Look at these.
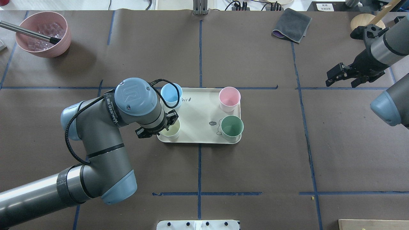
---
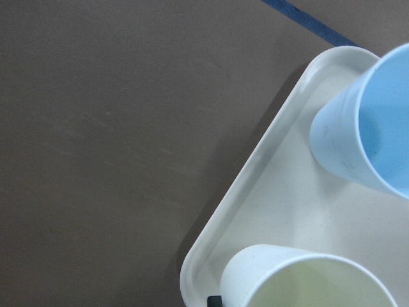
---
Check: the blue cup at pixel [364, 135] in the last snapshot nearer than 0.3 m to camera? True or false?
true
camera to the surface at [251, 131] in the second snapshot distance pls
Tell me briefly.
Maybe 0.218 m.
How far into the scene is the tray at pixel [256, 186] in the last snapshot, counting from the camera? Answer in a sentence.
The tray at pixel [256, 186] in the last snapshot sits about 0.215 m away.
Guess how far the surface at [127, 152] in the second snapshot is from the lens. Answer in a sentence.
It's 0.215 m away.
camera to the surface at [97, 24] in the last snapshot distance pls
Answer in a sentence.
The surface at [97, 24] in the last snapshot sits about 0.218 m away.
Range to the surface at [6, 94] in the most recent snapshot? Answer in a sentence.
I'd estimate 0.215 m.
